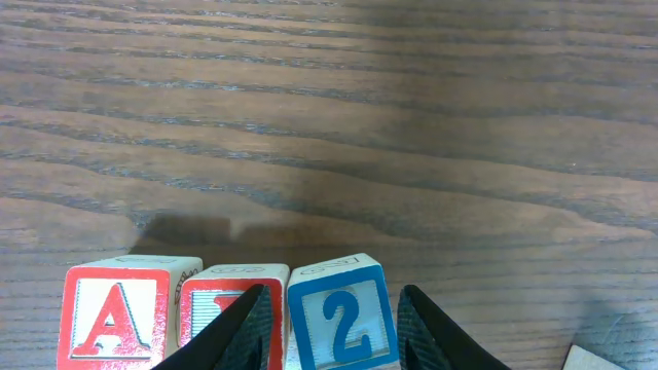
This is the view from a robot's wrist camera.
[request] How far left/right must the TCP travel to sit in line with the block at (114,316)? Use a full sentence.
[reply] Laterally, the block at (114,316) lies away from the gripper tips by 6.0 centimeters left.
